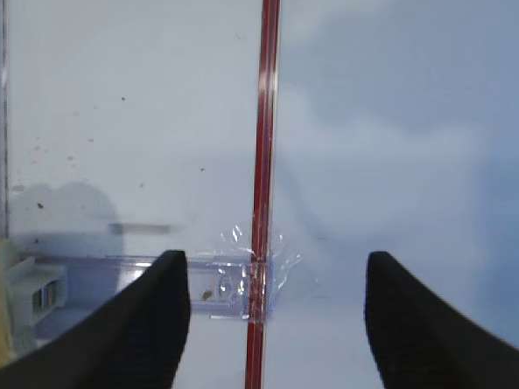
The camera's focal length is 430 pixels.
1. How far is the red strip beyond where the jaws currently end, along the gripper axis? Give it in centimetres. Round it. Number only.
15
2. how much to nudge the hand left or right for the red strip
Give it in centimetres. Round it. Number only. Count left as positive.
1
